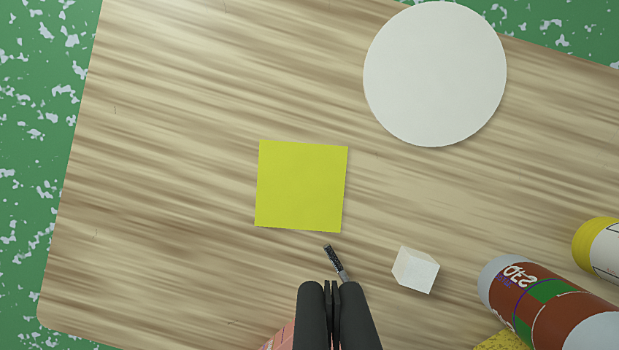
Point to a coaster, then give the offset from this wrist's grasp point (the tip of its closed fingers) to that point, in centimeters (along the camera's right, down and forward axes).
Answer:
[434,74], offset (7.5, -13.0, 6.2)

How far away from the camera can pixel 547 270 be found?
0.20 metres

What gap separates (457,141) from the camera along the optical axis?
21.4 centimetres

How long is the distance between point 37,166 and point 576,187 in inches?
15.34

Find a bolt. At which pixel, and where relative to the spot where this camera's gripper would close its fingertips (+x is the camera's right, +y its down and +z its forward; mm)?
(336, 263), offset (10, 2, 71)

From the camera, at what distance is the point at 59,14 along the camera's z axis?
0.703 feet

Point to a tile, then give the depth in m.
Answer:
(300, 185), 0.220 m

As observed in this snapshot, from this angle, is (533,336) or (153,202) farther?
(153,202)

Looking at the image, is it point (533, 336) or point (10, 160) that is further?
point (10, 160)

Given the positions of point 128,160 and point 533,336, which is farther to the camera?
point 128,160

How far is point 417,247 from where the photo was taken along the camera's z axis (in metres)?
0.23

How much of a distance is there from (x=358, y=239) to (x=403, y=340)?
8.6 cm

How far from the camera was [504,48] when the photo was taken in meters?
0.21

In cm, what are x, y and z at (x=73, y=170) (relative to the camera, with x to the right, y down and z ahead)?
(-17.1, -0.3, 22.4)

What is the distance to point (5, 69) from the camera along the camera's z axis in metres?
0.22

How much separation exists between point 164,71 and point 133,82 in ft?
0.08

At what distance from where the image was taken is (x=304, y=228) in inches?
8.80

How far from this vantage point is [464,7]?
205 millimetres

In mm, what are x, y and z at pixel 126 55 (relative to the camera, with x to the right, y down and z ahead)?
(-127, -83, 215)

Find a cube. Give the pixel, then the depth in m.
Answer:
[414, 269], 0.206 m

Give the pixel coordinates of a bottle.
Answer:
[547, 307]

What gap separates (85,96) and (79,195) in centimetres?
7.1
